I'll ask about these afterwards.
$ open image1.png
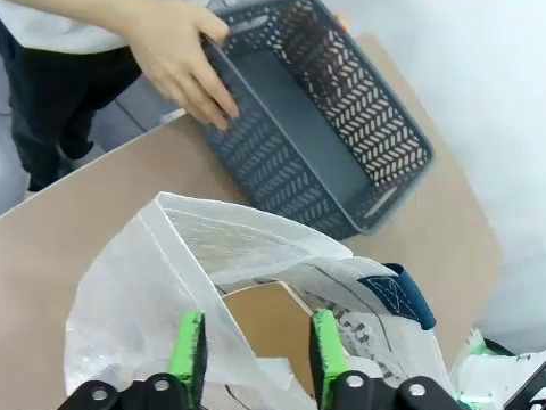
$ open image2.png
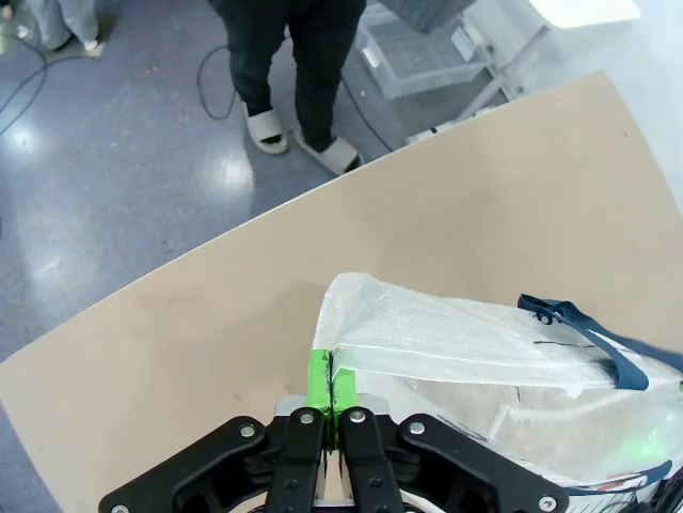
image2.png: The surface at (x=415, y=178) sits 47.0 centimeters from the camera.
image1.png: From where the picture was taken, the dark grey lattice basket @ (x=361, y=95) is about 57.6 centimeters away.
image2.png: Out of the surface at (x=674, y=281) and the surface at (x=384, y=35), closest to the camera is the surface at (x=674, y=281).
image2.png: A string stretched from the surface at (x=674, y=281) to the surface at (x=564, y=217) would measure 33.5 centimeters.
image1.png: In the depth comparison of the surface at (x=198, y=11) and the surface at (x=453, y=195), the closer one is the surface at (x=198, y=11).
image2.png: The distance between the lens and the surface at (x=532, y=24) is 129.6 centimeters.
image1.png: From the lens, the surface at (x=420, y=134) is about 54.1 centimeters away.
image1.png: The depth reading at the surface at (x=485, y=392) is 74.7 centimeters.
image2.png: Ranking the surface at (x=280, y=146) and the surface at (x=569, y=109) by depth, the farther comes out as the surface at (x=280, y=146).
